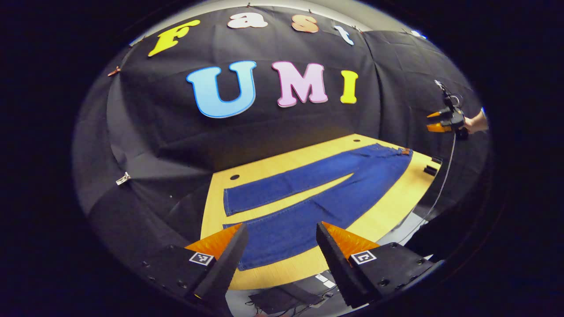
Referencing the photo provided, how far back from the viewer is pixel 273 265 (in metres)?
0.238

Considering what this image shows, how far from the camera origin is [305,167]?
0.664 meters

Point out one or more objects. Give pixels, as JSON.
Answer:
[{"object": "cuffs", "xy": [249, 242]}]

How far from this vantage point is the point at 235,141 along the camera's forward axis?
2.293 ft

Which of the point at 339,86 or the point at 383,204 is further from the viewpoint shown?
the point at 339,86

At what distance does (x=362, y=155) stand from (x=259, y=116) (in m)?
0.587

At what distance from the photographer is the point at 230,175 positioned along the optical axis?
0.714m

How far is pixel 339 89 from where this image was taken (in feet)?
2.532

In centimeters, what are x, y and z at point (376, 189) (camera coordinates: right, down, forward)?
(33.3, 11.1, 40.5)

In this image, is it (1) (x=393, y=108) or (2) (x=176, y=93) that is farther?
(1) (x=393, y=108)

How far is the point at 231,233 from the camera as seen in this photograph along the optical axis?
11.0 cm

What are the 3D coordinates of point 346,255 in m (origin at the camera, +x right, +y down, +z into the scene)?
(0.045, 0.073, 0.069)

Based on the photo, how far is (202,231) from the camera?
355mm

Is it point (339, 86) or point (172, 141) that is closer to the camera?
point (172, 141)

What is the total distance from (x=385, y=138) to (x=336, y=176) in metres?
0.887

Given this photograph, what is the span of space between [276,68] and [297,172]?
594mm

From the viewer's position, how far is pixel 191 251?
6.2 cm

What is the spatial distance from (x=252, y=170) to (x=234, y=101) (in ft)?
1.323
